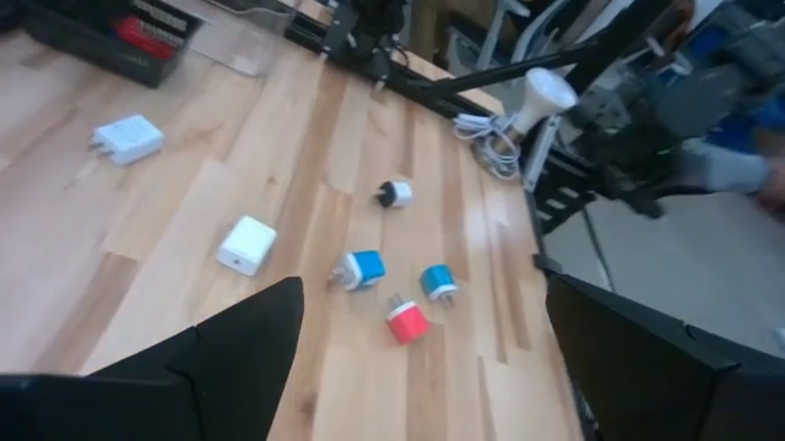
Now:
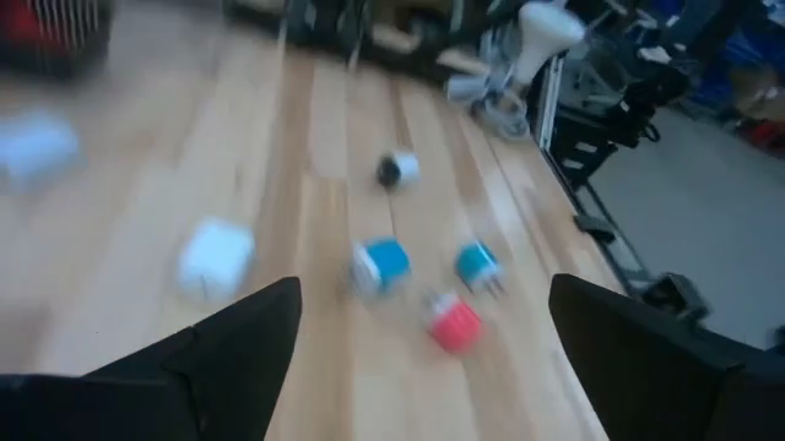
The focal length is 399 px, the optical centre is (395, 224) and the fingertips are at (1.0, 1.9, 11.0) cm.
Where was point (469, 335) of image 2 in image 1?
[416, 334]
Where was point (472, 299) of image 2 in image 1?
[427, 308]
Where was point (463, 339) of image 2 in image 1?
[411, 337]
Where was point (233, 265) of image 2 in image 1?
[258, 254]
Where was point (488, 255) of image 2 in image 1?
[449, 275]
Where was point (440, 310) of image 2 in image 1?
[401, 312]
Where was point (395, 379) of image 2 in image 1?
[357, 356]
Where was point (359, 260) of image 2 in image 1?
[348, 263]
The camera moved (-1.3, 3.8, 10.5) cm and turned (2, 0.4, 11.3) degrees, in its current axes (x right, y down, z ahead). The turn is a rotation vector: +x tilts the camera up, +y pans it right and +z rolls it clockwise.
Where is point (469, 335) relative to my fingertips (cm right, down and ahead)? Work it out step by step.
In image 1: (416, 334)
Lens distortion: small
Without the rotation = (416, 334) rotated by (-2, -0.4, -11.3) degrees = (436, 343)
Parallax in x = 436 - 469 = -33 px
Pixels from centre = 436 - 395 = 41 px
Depth = (focal length * move right - pixels from centre * move ahead) / parallax = (399 * (-1.3) - 41 * 10.5) / (-33) = (-518.7 - 430.5) / (-33) = -949.2 / (-33) = 28.8 cm
Right of the camera = (x - centre x) * depth / focal length = (469 - 395) * 28.8 / 399 = 5.3 cm
Down from the camera = (y - centre y) * depth / focal length = (335 - 224) * 28.8 / 399 = 8.0 cm
From the fingertips = (right, down, depth) - fingertips = (5.3, 8.0, 28.8) - (1.0, 1.9, 11.0) = (4.3, 6.1, 17.8) cm
Is that point where the fingertips would close? no
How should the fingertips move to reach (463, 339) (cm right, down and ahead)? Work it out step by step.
In image 1: (411, 337)
Lens distortion: small
Without the rotation = (411, 337) rotated by (-2, -0.4, -11.3) degrees = (432, 347)
Parallax in x = 432 - 463 = -31 px
Pixels from centre = 432 - 395 = 37 px
Depth = (focal length * move right - pixels from centre * move ahead) / parallax = (399 * (-1.3) - 37 * 10.5) / (-31) = (-518.7 - 388.5) / (-31) = -907.2 / (-31) = 29.3 cm
Right of the camera ≈ 5.0 cm
Down from the camera ≈ 8.6 cm
From the fingertips = (right, down, depth) - fingertips = (5.0, 8.6, 29.3) - (1.0, 1.9, 11.0) = (4.0, 6.7, 18.3) cm
Is that point where the fingertips would close? no
